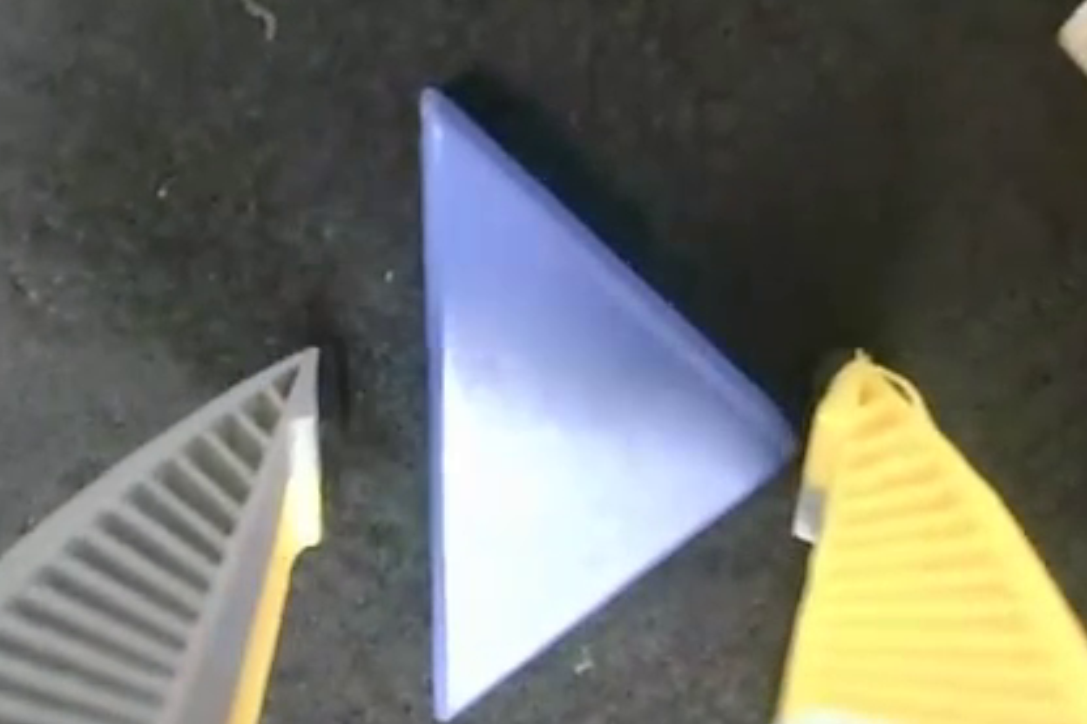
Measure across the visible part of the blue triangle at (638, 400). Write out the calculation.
Real size ≈ 3.1 cm
Edges: (431, 405), (770, 397)
Size in pixels = √((770 - 431)² + (405 - 397)²) = 339 px
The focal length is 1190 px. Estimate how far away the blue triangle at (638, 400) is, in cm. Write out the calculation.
Depth = focal length × real size / size in pixels = 1190 × 3.1 / 339 = 10.9 cm
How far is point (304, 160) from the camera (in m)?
0.095
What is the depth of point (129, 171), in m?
0.096
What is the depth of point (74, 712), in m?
0.080
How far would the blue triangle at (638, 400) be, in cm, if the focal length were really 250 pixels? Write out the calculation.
Depth = focal length × real size / size in pixels = 250 × 3.1 / 339 = 2.3 cm
